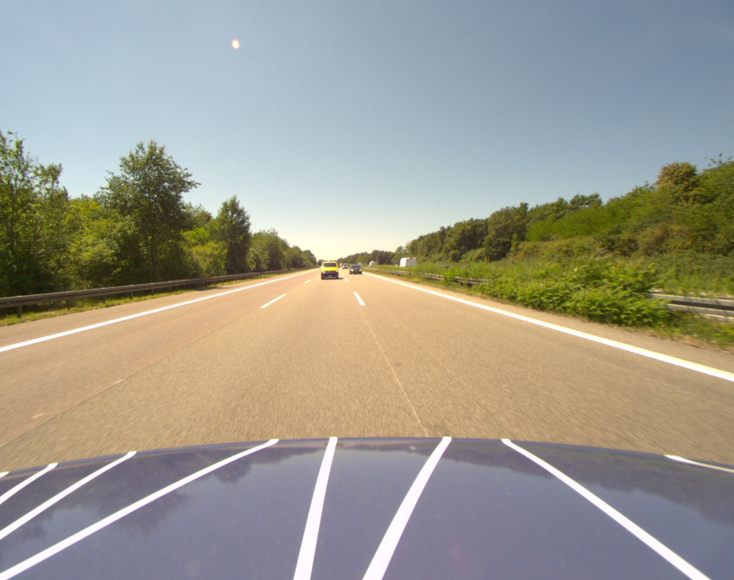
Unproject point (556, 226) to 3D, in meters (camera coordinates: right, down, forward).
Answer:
(31.62, -11.01, 60.10)

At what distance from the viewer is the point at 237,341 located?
289 inches

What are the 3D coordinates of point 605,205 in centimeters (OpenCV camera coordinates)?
(3707, -1343, 5638)

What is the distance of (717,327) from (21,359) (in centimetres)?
1365

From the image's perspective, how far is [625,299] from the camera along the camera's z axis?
8.35m

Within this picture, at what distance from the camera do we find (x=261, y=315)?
36.8ft

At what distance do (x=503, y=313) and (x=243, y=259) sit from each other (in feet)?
147

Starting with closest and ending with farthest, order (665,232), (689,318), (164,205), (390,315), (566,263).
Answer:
(689,318) < (390,315) < (164,205) < (665,232) < (566,263)

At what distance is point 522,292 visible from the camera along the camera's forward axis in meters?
12.5

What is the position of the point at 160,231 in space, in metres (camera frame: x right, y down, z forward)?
(-17.17, -4.84, 25.75)

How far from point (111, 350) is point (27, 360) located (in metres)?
1.34

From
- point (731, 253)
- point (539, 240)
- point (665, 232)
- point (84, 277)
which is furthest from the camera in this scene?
point (539, 240)

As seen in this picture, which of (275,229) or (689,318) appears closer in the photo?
(689,318)

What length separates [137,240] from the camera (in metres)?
22.1

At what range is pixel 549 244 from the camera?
5333 cm

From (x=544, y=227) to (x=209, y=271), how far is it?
5204 cm

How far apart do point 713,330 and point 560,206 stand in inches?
2909

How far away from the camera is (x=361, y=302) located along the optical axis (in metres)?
14.3

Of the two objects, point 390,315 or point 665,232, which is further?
point 665,232

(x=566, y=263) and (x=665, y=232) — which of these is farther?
(x=566, y=263)

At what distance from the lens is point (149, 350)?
6601 millimetres

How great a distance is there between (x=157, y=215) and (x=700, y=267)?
4262cm

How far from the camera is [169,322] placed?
9837mm
